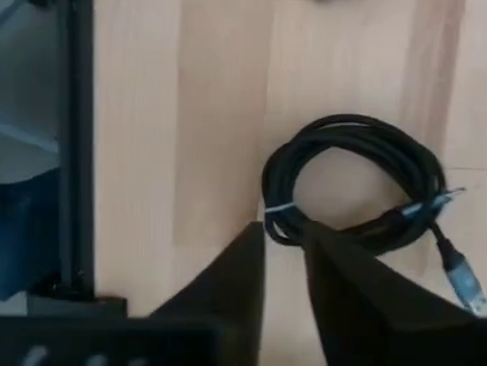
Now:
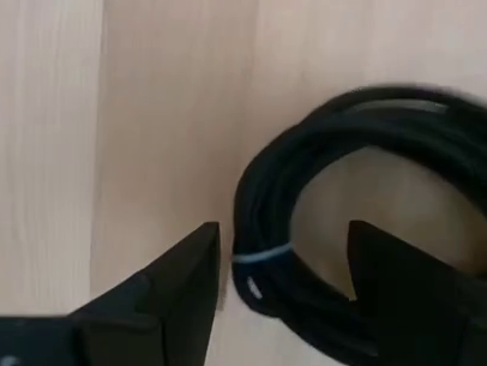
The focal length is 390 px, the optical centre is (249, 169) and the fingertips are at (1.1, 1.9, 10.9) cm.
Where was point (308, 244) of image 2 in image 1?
[304, 201]
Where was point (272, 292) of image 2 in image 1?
[288, 229]
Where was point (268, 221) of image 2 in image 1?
[282, 191]
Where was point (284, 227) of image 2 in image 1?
[290, 194]
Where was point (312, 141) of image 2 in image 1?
[303, 145]
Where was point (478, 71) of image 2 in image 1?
[386, 103]
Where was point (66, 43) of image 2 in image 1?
[155, 92]
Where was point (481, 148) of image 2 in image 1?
[387, 146]
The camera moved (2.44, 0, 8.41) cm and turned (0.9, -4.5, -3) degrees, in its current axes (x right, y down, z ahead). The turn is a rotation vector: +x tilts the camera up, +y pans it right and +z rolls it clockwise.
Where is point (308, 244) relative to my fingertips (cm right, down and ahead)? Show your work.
In image 1: (304, 201)
Lens distortion: small
With the camera's turn undone = (304, 201) rotated by (-0.9, 4.5, 3) degrees = (334, 211)
Disparity in y = 211 − 244 = -33 px
Pixels from centre = 211 − 169 = 42 px
Depth = (focal length × move down − pixels from centre × move ahead) / disparity = (390 × 0 − 42 × 8.41) / (-33) = (0 − 353.22) / (-33) = -353.22 / (-33) = 10.7 cm
Right of the camera = (x − centre x) × depth / focal length = (308 − 249) × 10.7 / 390 = 1.6 cm
Down from the camera = (y − centre y) × depth / focal length = (244 − 169) × 10.7 / 390 = 2.1 cm
From the fingertips = (right, down, depth) − fingertips = (1.6, 2.1, 10.7) − (1.1, 1.9, 10.9) = (0.5, 0.2, -0.2) cm
Would the fingertips close on that exact spot? yes
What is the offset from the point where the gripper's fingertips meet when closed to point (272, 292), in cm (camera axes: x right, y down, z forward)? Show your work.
In image 1: (288, 229)
Lens distortion: small
With the camera's turn undone = (288, 229) rotated by (-0.9, 4.5, 3) degrees = (316, 239)
Disparity in y = 239 − 292 = -53 px
Pixels from centre = 239 − 169 = 70 px
Depth = (focal length × move down − pixels from centre × move ahead) / disparity = (390 × 0 − 70 × 8.41) / (-53) = (0 − 588.7) / (-53) = -588.7 / (-53) = 11.1 cm
Right of the camera = (x − centre x) × depth / focal length = (272 − 249) × 11.1 / 390 = 0.7 cm
Down from the camera = (y − centre y) × depth / focal length = (292 − 169) × 11.1 / 390 = 3.5 cm
From the fingertips = (right, down, depth) − fingertips = (0.7, 3.5, 11.1) − (1.1, 1.9, 10.9) = (-0.4, 1.6, 0.2) cm
Would the fingertips close on that exact spot? maybe
